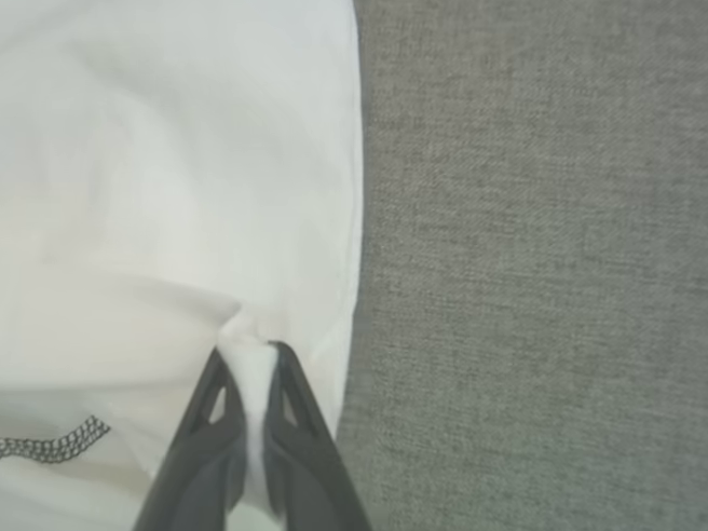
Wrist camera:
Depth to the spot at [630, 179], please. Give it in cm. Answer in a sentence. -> The distance between the lens and the spot at [630, 179] is 13.6 centimeters.
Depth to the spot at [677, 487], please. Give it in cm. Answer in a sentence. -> The distance between the lens and the spot at [677, 487] is 12.9 centimeters.
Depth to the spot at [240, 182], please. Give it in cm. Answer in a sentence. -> The distance between the lens and the spot at [240, 182] is 13.4 centimeters.
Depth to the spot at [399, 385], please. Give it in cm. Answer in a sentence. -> The distance between the lens and the spot at [399, 385] is 13.4 centimeters.
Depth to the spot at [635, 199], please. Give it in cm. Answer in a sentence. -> The distance between the lens and the spot at [635, 199] is 13.5 centimeters.
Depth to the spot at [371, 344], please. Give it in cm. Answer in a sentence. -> The distance between the lens and the spot at [371, 344] is 13.5 centimeters.
